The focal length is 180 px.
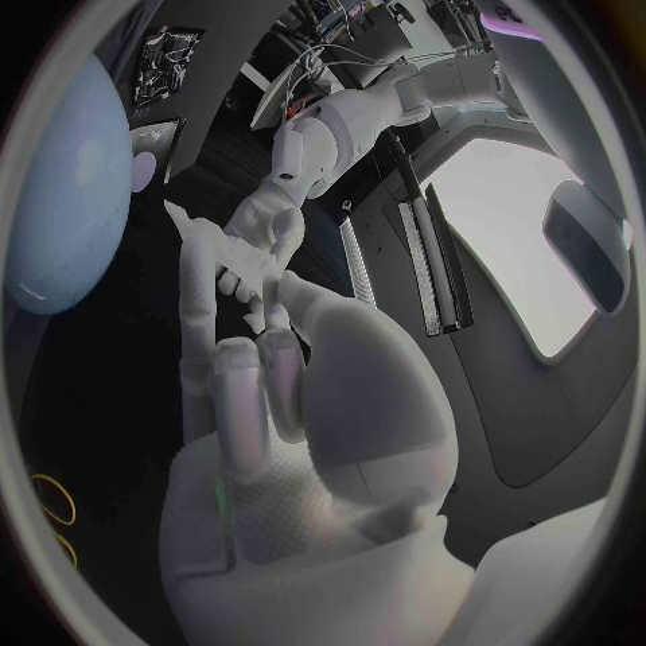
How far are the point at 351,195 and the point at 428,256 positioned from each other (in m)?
2.585

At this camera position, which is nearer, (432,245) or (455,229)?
(432,245)

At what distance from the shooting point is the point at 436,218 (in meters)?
0.428

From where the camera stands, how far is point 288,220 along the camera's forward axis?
197 millimetres

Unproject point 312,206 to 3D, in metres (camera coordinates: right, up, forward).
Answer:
(-0.073, 1.289, 2.302)

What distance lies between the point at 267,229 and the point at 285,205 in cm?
3.8

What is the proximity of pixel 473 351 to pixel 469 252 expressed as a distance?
674mm

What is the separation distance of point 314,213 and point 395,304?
1424 millimetres

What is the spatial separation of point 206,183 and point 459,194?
2.196 meters

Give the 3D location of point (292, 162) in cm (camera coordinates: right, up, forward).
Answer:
(-2.8, 14.2, 16.8)

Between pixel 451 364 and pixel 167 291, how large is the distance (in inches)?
65.68

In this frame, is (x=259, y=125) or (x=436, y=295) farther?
(x=259, y=125)

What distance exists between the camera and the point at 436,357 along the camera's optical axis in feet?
3.913

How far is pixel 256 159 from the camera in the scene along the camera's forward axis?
5.160ft

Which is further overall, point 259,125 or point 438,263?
point 259,125

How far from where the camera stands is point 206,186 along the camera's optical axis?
3.011 feet

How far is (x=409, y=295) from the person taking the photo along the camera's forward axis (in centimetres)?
152.2

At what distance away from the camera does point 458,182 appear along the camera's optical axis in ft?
4.359

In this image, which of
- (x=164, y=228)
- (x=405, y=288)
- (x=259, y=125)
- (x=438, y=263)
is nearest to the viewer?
(x=438, y=263)

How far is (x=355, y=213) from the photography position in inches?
102.56

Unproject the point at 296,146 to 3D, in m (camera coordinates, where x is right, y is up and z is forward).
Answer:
(-0.024, 0.161, 0.167)

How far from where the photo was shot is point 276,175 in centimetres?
18.5

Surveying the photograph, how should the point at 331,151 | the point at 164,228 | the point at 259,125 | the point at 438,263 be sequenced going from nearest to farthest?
the point at 331,151 < the point at 438,263 < the point at 164,228 < the point at 259,125
